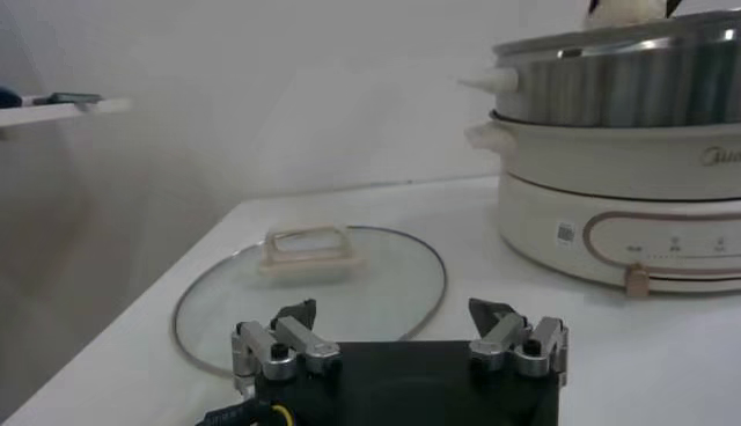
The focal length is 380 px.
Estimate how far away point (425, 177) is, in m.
0.736
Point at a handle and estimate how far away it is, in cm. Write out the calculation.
Location: (498, 81)
Endpoints: (465, 85), (519, 78)
Span in pixels = √((519 - 465)² + (85 - 78)²) = 54 px
True span ≈ 5.2 cm
Depth = focal length × true span / span in pixels = 380 × 5.2 / 54 = 36.6 cm
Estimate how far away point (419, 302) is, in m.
0.363
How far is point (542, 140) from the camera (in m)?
0.344
